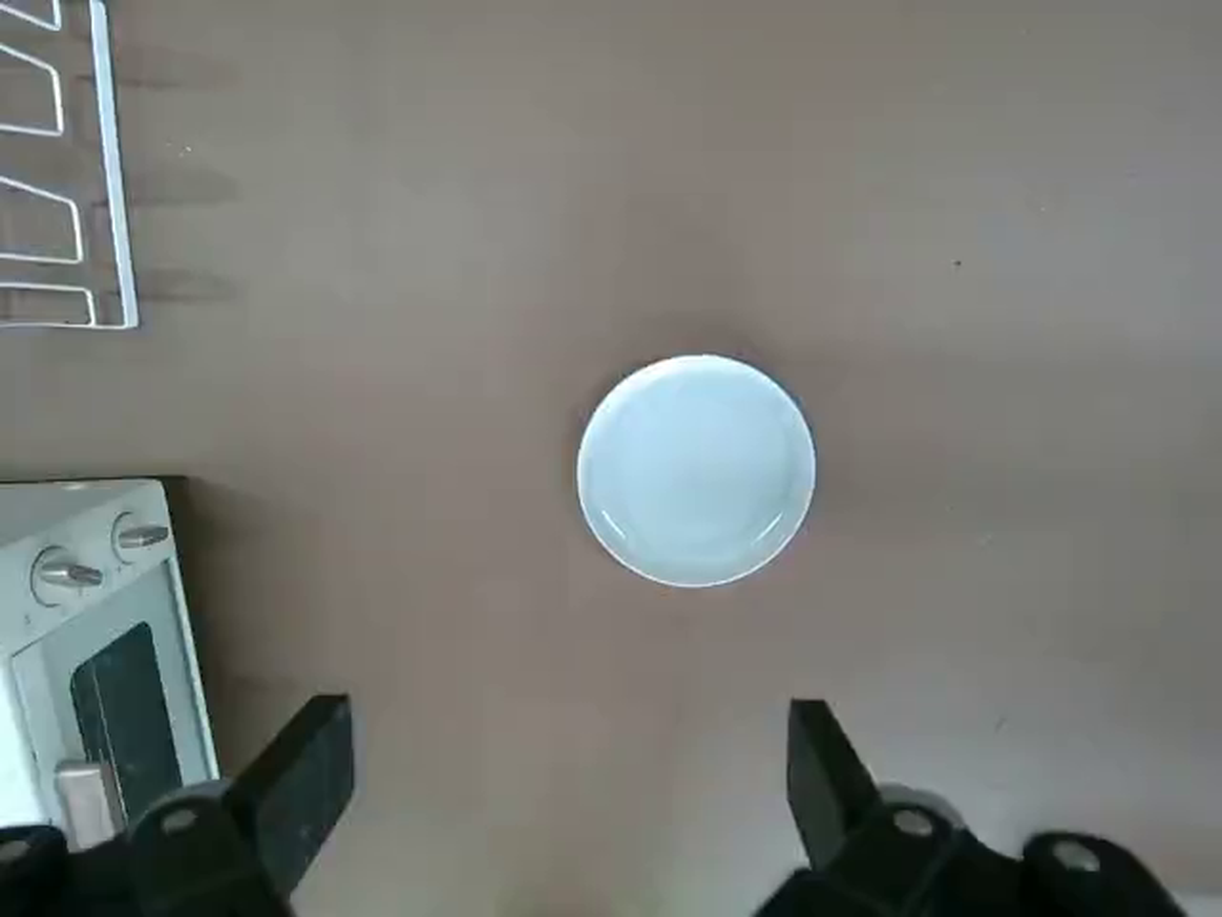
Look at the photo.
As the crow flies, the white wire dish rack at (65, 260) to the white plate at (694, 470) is 20.1 inches.
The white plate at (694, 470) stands 0.6 inches high.
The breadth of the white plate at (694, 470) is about 7.4 inches.
